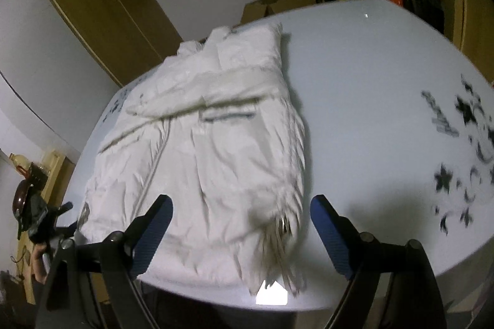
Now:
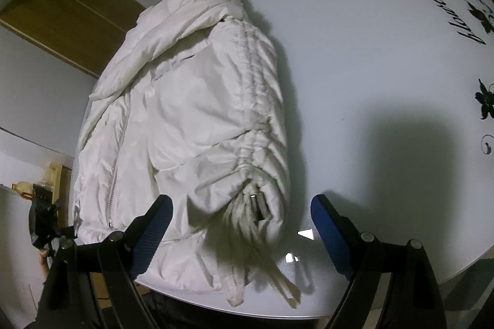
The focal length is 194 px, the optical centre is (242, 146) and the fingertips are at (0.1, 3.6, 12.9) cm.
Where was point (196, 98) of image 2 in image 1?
[250, 153]
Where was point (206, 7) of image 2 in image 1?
[262, 81]
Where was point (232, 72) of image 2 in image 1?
[277, 142]
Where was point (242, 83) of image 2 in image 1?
[283, 152]
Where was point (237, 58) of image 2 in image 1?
[281, 133]
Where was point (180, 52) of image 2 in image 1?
[230, 106]
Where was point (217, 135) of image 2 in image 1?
[264, 181]
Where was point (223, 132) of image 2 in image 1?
[268, 181]
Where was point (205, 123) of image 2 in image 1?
[256, 172]
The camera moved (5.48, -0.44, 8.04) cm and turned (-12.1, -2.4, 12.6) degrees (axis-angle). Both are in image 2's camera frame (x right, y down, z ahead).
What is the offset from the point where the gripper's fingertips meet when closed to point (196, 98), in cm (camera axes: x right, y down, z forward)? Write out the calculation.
Match in image 1: (250, 153)
Lens distortion: small
Without the rotation = (250, 153) rotated by (12.1, 2.4, -12.6) degrees = (255, 109)
Parallax in x = 255 - 196 = 59 px
Pixels from centre = 255 - 242 = 13 px
Depth = (focal length × move right - pixels from centre × move ahead) / parallax = (194 × 5.48 - 13 × 8.04) / 59 = (1063.12 - 104.52) / 59 = 958.6 / 59 = 16.2 cm
Right of the camera ≈ -4.0 cm
Down from the camera ≈ -4.2 cm
From the fingertips = (right, down, depth) - fingertips = (-4.0, -4.2, 16.2) - (0.1, 3.6, 12.9) = (-4.1, -7.8, 3.3) cm
If I closed now, would that point be between the fingertips? no
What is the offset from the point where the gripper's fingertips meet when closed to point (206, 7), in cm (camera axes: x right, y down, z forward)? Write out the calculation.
Match in image 1: (262, 81)
Lens distortion: too large to triangulate
Estimated depth ≈ 17.8 cm
Right of the camera ≈ -4.2 cm
Down from the camera ≈ -16.0 cm
From the fingertips = (right, down, depth) - fingertips = (-4.2, -16.0, 17.8) - (0.1, 3.6, 12.9) = (-4.3, -19.6, 4.9) cm
If I closed now, would that point be between the fingertips? no
